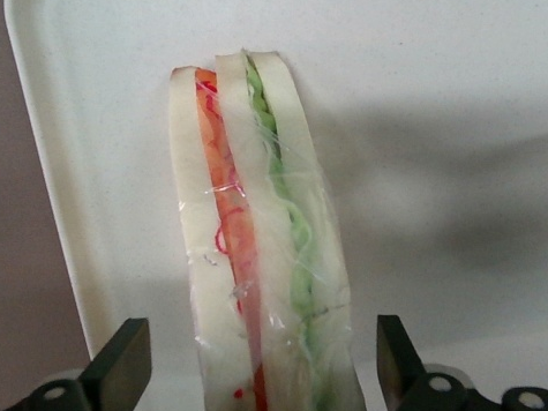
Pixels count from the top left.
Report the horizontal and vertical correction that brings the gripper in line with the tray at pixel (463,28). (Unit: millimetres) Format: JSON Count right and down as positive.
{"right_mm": 80, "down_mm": -103}
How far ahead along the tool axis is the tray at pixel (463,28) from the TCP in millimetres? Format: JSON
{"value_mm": 31}
